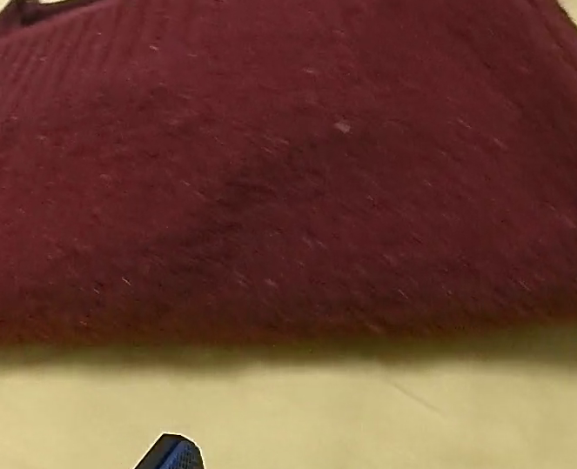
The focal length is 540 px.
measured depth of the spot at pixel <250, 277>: 16 centimetres
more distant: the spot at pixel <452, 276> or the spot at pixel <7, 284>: the spot at pixel <7, 284>
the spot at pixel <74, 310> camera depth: 18 centimetres
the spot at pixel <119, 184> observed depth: 19 centimetres
